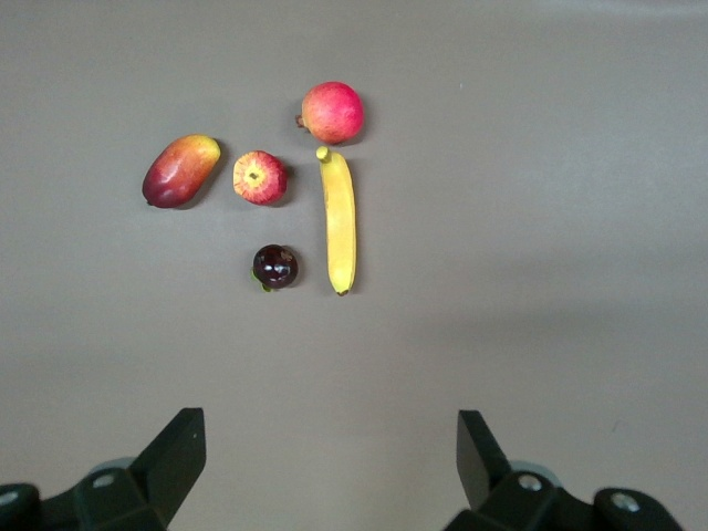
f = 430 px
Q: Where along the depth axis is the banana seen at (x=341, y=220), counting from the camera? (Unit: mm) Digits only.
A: 556
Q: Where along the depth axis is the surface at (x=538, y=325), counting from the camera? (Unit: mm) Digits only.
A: 601
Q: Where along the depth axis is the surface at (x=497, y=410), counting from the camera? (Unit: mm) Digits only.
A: 616
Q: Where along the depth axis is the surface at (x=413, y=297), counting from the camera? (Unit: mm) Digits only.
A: 607
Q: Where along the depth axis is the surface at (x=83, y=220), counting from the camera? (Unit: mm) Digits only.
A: 621
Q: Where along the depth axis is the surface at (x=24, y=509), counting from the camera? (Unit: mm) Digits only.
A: 95
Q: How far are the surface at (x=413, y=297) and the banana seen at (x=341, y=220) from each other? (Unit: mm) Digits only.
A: 151
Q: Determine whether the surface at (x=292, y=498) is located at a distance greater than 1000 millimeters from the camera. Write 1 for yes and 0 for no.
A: 0
